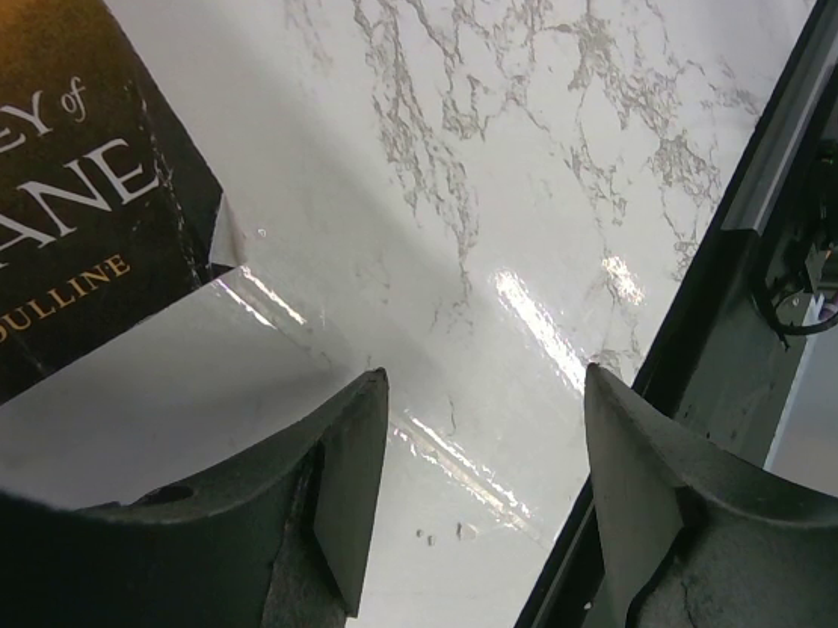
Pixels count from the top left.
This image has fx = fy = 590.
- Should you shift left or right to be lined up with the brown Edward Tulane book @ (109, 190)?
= left
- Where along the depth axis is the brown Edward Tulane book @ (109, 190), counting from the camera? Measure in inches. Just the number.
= 3.4
